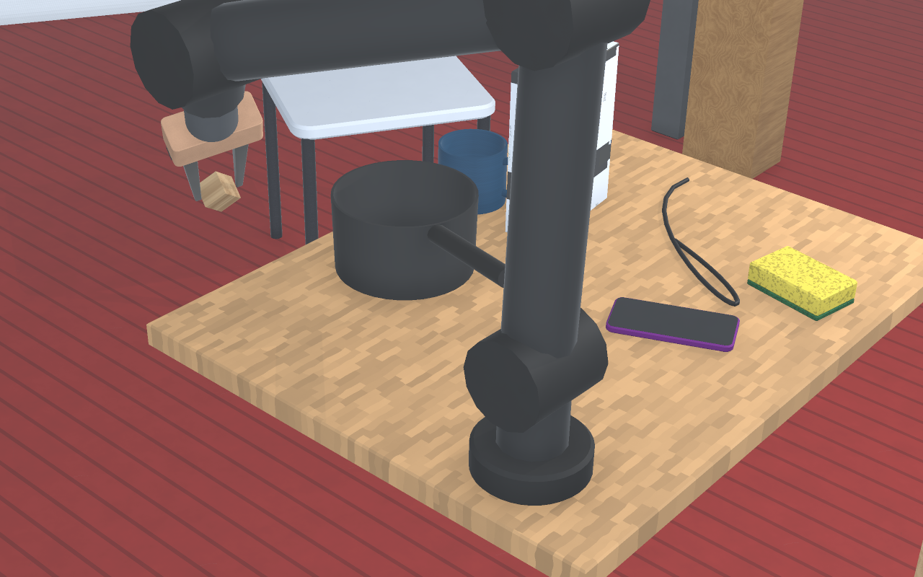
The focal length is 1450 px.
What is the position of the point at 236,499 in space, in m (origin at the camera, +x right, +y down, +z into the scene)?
(-0.409, 0.382, 2.629)

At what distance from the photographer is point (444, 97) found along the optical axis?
3.055 m

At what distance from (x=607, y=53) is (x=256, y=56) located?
0.609 m

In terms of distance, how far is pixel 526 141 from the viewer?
1178 millimetres

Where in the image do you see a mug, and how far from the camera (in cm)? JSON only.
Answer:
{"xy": [481, 167], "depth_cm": 179.2}

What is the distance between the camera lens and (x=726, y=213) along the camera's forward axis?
6.036ft

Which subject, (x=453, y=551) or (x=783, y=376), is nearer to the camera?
(x=783, y=376)

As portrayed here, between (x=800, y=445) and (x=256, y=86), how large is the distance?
2.112m

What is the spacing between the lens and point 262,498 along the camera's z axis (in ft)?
8.637

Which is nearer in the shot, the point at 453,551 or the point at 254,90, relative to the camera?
the point at 453,551

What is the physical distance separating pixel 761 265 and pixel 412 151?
90.45 inches

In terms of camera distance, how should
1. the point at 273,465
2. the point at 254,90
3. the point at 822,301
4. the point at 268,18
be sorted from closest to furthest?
the point at 268,18 → the point at 822,301 → the point at 273,465 → the point at 254,90

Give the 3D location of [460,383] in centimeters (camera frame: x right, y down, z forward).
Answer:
(-0.1, 9.8, 150.6)

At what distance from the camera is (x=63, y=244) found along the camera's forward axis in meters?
3.421

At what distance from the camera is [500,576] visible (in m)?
2.467

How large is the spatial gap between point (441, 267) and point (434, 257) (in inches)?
0.73

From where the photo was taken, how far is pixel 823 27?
15.578 ft

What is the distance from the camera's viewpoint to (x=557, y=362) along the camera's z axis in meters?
1.281
